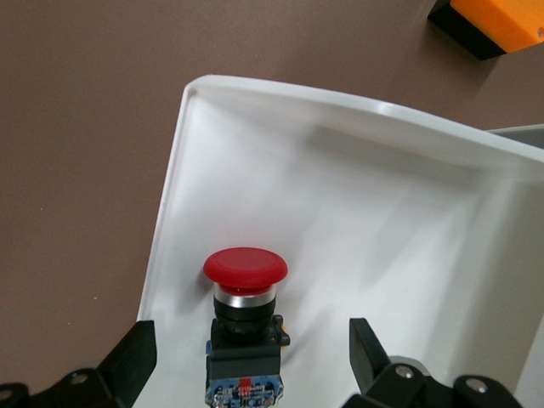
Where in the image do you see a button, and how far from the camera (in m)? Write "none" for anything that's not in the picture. x=245, y=270, 0.144 metres
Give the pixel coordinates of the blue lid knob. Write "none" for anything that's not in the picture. none
